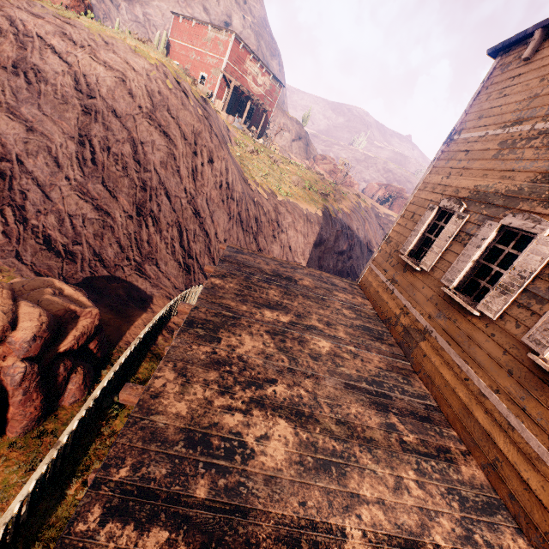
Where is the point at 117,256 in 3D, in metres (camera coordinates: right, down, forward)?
(-6.04, -0.68, 10.54)

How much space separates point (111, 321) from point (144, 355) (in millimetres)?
1731

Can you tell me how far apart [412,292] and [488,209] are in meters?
2.18

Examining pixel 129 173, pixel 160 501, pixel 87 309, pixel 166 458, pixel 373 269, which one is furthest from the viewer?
pixel 129 173

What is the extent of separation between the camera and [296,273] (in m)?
8.13

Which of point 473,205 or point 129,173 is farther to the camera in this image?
point 129,173

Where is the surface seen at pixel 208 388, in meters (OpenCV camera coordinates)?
(-0.83, 1.41, 3.41)

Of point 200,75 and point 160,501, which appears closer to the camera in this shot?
point 160,501

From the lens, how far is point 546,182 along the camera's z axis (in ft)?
14.4

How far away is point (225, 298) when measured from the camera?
5.50m

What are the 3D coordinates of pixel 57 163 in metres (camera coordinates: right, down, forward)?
(-7.94, -4.07, 10.06)

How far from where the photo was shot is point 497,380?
3.88 m

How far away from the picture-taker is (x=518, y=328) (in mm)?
3900

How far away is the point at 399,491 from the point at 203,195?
1286cm

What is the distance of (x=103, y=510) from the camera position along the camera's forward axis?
2088 mm

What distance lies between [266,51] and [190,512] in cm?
7523

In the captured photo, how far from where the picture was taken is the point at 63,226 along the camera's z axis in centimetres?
972

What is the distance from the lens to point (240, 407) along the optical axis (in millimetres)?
3312

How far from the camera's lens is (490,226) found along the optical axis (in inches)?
196

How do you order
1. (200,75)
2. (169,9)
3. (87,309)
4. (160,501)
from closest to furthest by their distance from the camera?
(160,501) < (87,309) < (200,75) < (169,9)

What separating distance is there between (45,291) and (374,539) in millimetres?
7677

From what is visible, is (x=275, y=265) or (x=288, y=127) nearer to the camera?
(x=275, y=265)

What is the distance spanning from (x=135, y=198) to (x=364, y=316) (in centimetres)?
1005
